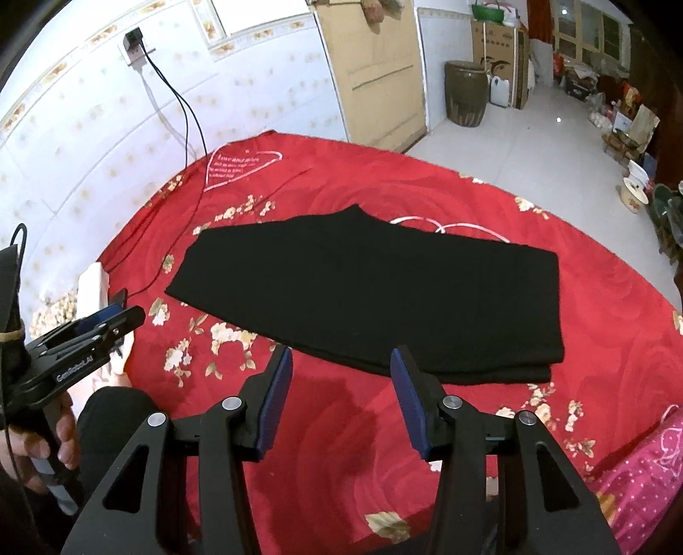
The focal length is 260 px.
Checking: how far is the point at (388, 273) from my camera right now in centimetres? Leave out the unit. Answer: 33.2
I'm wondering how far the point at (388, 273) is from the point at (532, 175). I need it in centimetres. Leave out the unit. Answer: 156.8
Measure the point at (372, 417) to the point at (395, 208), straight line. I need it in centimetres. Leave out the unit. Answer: 30.8
